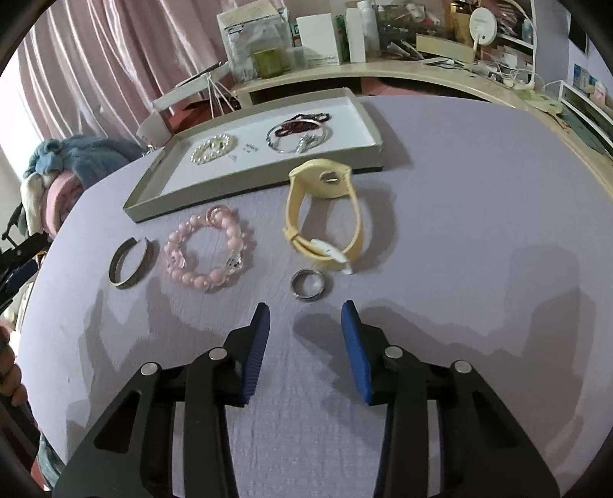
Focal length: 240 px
ok so the surface at (396, 126) and the surface at (485, 258), which one is further away from the camera in this shot Answer: That would be the surface at (396, 126).
distance from camera to the surface at (146, 199)? Answer: Its depth is about 25.9 cm.
The surface at (189, 262) or the surface at (393, 74): which one is farther away from the camera? Answer: The surface at (393, 74), it's more distant.
